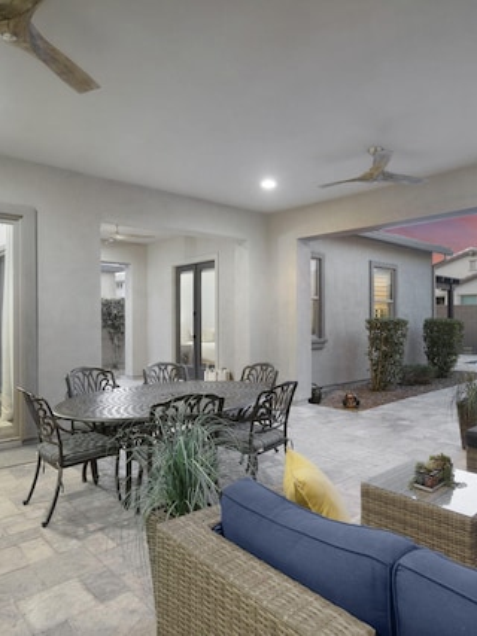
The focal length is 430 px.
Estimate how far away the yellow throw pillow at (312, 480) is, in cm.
154.0
